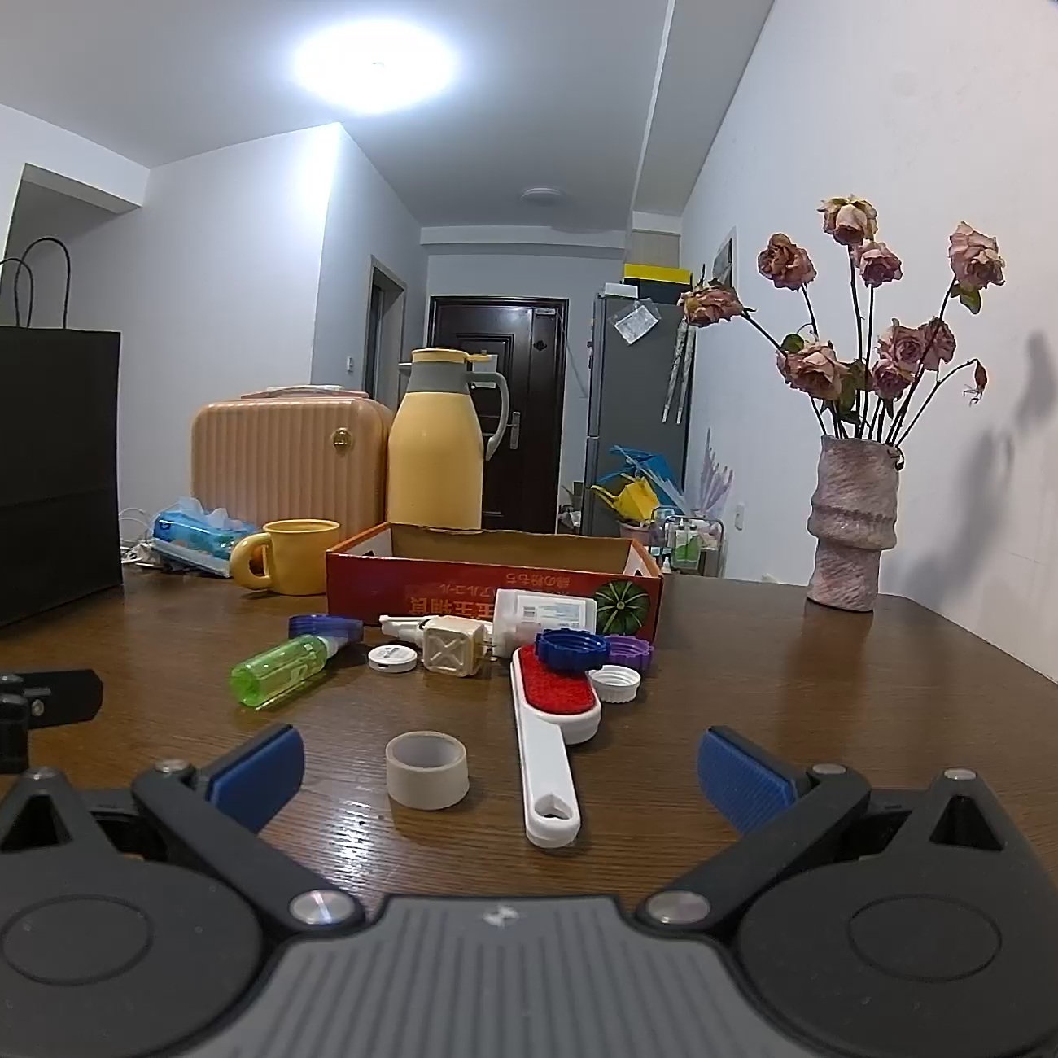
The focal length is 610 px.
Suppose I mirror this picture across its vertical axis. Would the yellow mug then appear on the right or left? right
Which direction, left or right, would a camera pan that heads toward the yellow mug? left
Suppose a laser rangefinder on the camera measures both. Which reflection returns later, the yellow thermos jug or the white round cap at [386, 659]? the yellow thermos jug
